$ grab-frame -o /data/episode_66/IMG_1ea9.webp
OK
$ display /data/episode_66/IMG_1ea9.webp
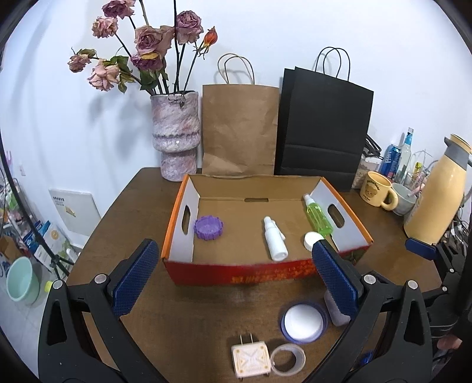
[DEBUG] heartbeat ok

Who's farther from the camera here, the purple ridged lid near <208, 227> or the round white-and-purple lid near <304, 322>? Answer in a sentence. The purple ridged lid is further.
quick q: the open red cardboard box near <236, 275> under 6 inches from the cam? No.
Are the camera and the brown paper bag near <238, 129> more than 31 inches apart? No.
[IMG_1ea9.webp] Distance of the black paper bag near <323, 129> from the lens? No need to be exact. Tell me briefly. Maybe 16 inches.
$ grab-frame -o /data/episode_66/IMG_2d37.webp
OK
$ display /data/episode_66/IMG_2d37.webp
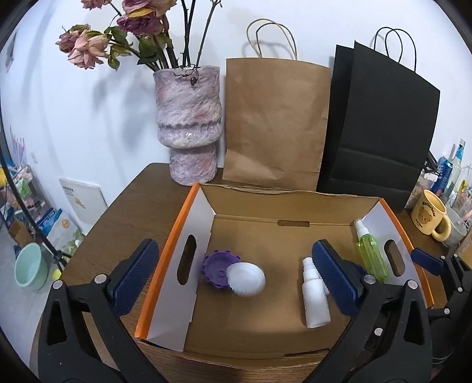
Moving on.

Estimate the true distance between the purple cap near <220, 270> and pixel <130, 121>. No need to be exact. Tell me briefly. approx 18 inches
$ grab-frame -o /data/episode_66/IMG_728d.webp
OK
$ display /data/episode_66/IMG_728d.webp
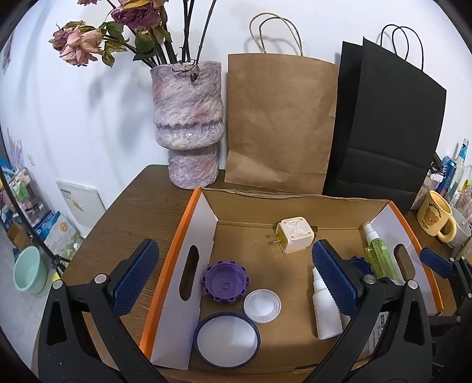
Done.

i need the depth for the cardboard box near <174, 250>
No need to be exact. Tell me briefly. 6 inches from the camera.
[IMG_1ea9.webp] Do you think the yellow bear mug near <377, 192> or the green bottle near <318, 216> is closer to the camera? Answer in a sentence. The closer one is the green bottle.
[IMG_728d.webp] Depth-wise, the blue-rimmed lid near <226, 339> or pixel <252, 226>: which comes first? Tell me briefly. The blue-rimmed lid near <226, 339>.
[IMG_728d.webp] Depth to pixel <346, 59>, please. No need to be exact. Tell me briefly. 8 inches.
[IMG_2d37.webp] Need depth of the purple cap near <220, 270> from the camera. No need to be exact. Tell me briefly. Approximately 8 inches.
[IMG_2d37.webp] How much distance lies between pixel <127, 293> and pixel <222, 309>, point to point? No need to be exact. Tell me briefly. Just about 6 inches.
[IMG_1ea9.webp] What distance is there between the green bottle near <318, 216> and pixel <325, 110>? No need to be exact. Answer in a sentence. It's about 10 inches.
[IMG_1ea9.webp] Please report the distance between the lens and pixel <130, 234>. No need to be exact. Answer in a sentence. I'd say 12 inches.
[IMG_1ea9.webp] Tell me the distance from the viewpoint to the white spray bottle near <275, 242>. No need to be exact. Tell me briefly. About 11 inches.
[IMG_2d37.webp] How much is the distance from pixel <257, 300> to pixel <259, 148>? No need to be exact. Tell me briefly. About 11 inches.
